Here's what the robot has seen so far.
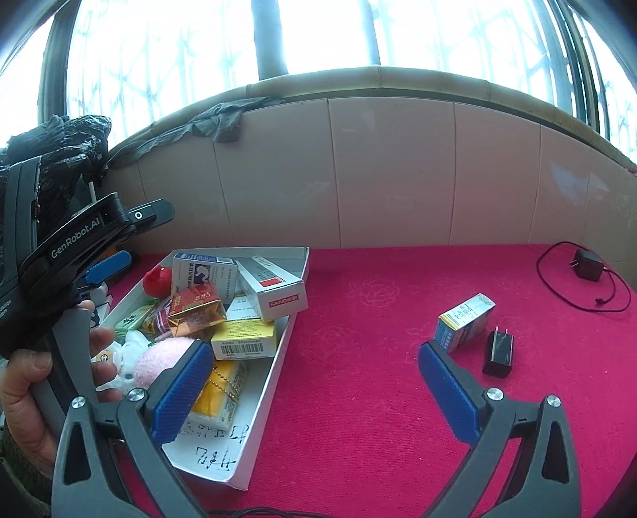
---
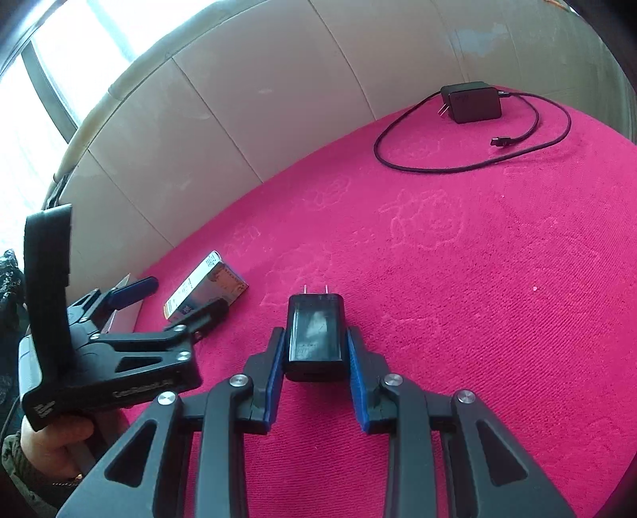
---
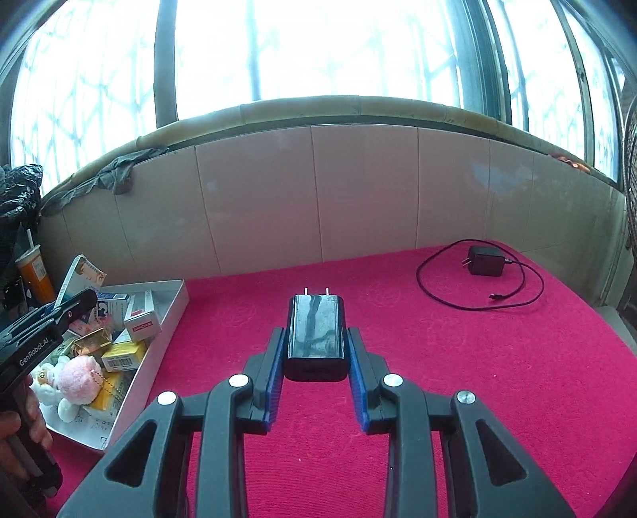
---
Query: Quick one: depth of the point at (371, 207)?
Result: 0.432 metres
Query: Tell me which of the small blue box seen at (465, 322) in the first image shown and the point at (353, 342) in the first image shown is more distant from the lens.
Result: The point at (353, 342) in the first image shown
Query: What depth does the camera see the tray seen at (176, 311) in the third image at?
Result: 0.323 metres
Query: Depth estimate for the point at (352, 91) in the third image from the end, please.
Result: 0.316 metres
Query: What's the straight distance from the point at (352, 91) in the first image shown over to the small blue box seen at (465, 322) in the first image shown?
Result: 0.367 metres
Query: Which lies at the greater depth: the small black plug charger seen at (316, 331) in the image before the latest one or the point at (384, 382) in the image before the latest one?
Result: The small black plug charger seen at (316, 331) in the image before the latest one
